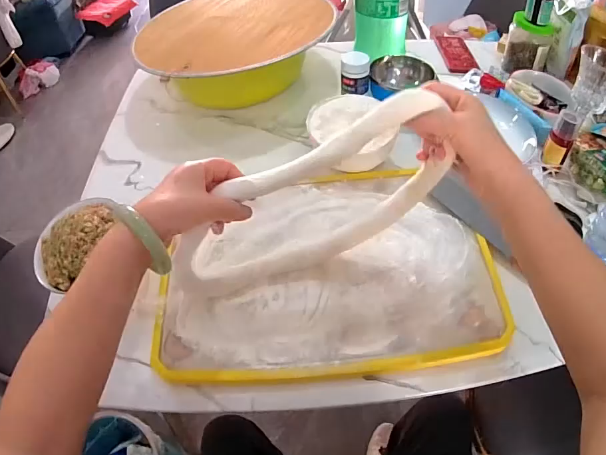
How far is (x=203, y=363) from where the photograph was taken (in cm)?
44.1

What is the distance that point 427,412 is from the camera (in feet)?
2.071

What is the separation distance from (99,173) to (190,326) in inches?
15.01

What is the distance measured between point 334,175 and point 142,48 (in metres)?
0.430

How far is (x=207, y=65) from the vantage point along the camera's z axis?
61.8cm

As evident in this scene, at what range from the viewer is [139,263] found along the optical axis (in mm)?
328

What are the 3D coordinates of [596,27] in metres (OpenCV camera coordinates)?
(0.643, -0.431, 0.642)

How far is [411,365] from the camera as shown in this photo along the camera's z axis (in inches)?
16.98

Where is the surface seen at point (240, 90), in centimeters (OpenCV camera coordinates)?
(-12.1, -26.2, 74.8)

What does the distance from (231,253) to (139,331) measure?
0.162m

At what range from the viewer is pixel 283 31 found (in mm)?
670

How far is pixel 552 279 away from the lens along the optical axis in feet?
0.974

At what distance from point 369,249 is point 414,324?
0.116 m

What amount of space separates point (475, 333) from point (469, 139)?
0.234m

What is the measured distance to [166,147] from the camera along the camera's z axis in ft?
2.263

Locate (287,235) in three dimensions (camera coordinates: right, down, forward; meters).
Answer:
(-0.020, 0.011, 0.541)

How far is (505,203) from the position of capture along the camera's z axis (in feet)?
1.087

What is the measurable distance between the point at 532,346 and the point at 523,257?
17.9 centimetres
